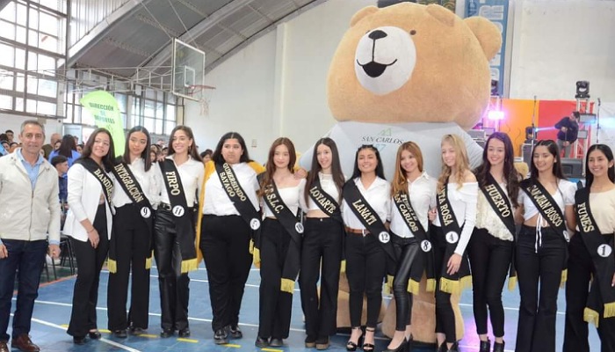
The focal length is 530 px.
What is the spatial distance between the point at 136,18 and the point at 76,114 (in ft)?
11.1

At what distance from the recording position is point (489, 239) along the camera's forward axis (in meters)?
3.20

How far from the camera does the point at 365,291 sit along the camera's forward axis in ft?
11.7

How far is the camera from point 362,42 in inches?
153

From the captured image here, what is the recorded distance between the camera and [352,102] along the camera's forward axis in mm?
4020

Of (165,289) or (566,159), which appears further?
(566,159)

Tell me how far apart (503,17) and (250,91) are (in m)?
8.56

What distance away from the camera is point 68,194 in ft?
11.2

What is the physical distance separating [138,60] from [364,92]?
13.8 meters

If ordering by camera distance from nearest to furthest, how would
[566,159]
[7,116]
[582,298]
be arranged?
[582,298]
[566,159]
[7,116]

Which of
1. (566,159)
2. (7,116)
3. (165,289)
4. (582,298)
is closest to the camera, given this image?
(582,298)

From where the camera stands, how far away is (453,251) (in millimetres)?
3225

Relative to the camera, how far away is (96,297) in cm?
367

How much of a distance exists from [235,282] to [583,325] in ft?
7.33

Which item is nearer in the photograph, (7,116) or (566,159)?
(566,159)

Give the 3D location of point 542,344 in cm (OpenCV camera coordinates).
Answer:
(140, 100, 313)

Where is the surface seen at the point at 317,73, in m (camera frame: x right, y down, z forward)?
(0.34, -3.40, 17.42)

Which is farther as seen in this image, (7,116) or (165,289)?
(7,116)

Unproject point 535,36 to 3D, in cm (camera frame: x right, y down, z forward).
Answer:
(664, -406, 1530)

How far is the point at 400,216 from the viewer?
3.34 m

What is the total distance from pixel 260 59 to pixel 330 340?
617 inches

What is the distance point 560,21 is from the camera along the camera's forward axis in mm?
15078

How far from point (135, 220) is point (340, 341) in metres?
1.68
